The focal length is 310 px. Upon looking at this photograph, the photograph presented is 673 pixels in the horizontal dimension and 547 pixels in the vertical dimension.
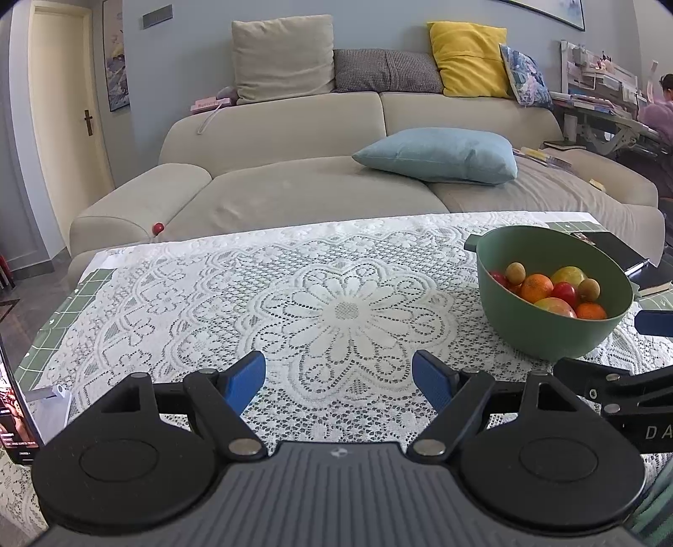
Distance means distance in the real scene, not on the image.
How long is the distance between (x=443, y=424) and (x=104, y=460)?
0.260ft

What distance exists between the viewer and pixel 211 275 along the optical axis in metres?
0.473

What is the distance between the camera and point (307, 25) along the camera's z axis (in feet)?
3.364

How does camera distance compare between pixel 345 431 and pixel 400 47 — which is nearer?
pixel 345 431

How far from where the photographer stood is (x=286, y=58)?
1.091m

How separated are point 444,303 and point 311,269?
0.200 metres

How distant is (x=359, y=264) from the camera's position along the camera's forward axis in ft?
1.529

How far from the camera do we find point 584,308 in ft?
0.853

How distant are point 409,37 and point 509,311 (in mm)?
1498

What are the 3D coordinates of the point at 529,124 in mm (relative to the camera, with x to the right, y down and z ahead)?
(941, -770, 1193)

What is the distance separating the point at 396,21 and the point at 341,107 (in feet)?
1.906

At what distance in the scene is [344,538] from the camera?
0.037 m

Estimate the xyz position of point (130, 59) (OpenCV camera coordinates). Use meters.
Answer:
(-1.069, -1.139, 1.037)

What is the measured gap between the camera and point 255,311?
384 mm

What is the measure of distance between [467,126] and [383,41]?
57.2 cm

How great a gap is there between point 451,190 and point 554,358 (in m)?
0.605

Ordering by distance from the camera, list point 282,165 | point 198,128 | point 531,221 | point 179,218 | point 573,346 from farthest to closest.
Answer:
point 198,128, point 282,165, point 179,218, point 531,221, point 573,346

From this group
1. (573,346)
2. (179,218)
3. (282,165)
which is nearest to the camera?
(573,346)

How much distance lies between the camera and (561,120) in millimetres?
1221

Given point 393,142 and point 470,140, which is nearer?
point 470,140

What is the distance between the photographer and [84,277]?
0.539 metres

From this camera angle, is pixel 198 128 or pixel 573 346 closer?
pixel 573 346

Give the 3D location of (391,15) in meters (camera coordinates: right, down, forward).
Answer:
(0.255, -1.263, 1.075)
